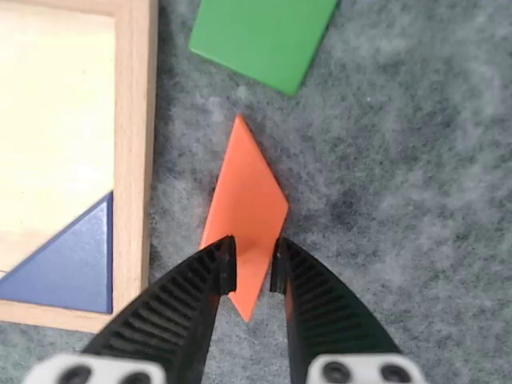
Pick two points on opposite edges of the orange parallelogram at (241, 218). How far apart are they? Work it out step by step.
Physical size: about 2.6 cm
Opposite edges: (209, 209), (281, 229)
Size in pixels = sqrt((281 - 209)^2 + (229 - 209)^2) = 75 px
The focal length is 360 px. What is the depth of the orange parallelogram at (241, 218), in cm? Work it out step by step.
Distance = focal length * physical size / size in pixels = 360 * 2.6 / 75 = 12.5 cm
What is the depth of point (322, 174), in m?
0.130
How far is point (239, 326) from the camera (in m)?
0.153
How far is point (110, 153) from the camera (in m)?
0.126
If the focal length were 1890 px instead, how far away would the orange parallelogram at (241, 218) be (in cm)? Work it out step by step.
Distance = focal length * physical size / size in pixels = 1890 * 2.6 / 75 = 65.5 cm
